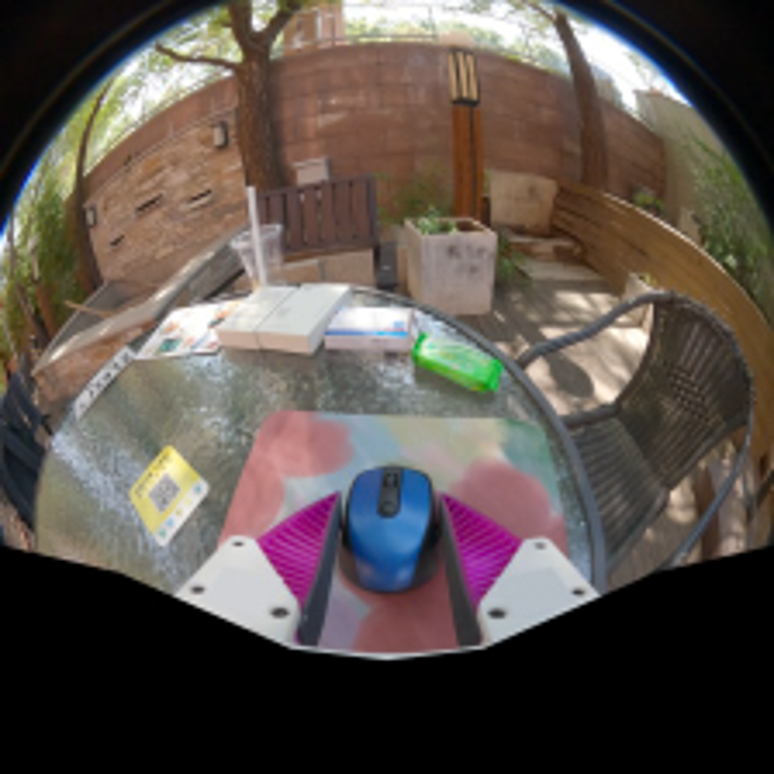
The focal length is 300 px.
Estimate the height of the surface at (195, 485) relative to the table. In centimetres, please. 0.0 cm
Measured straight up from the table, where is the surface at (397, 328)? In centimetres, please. 1.5 cm
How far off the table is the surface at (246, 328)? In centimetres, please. 2.7 cm
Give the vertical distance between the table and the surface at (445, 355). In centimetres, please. 1.8 cm
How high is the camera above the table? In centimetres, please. 20.8 cm
